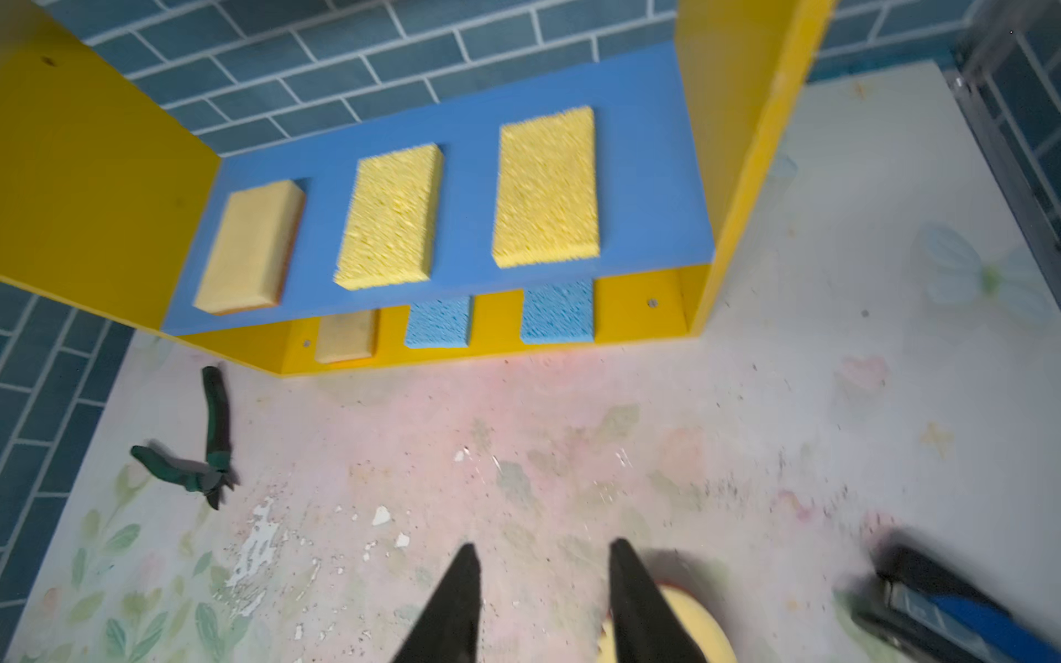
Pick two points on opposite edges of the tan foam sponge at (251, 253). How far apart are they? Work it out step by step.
Actual size: about 12.0 cm
Edge pixels: (233, 311), (275, 182)
Size in pixels = sqrt((275 - 233)^2 + (311 - 182)^2) = 136 px
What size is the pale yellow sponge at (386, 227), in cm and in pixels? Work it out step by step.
Actual size: about 12.1 cm
Edge pixels: (380, 286), (396, 151)
Size in pixels = sqrt((396 - 380)^2 + (286 - 151)^2) = 136 px
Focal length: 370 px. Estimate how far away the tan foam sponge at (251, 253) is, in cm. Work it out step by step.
Distance from the camera = focal length * actual size / size in pixels = 370 * 12.0 / 136 = 32.6 cm
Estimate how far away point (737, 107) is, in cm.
18.9
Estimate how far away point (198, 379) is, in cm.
52.1
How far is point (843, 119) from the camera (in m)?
0.43
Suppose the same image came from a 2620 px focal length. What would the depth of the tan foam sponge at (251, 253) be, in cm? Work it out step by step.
Distance from the camera = focal length * actual size / size in pixels = 2620 * 12.0 / 136 = 231.2 cm
